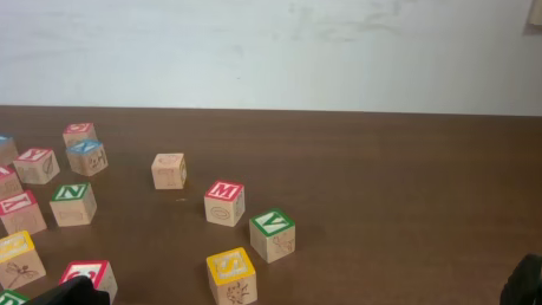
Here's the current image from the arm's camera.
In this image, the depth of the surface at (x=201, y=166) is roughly 19 inches.
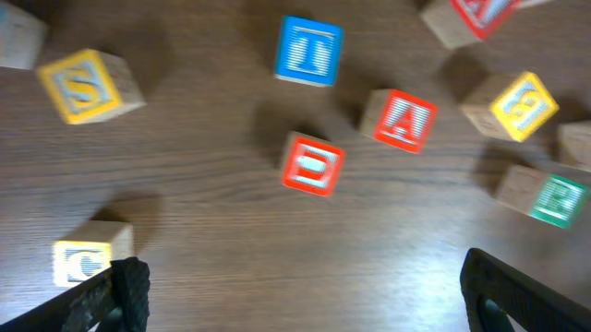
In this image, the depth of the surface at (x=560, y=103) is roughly 8 inches.
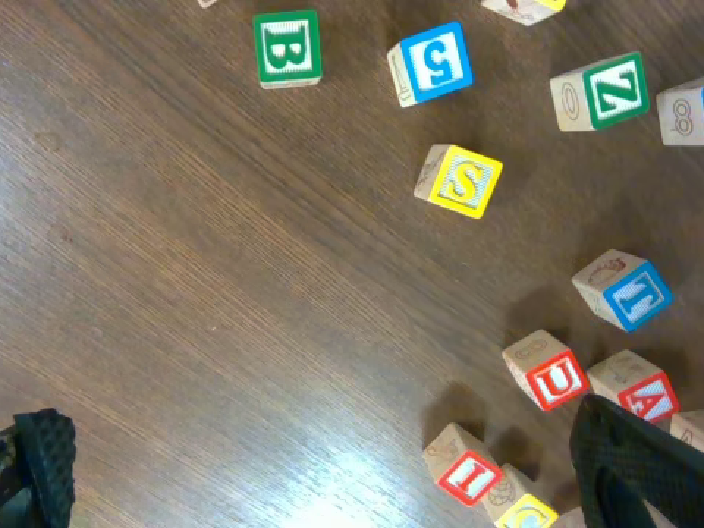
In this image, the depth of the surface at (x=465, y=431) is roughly 12 inches.
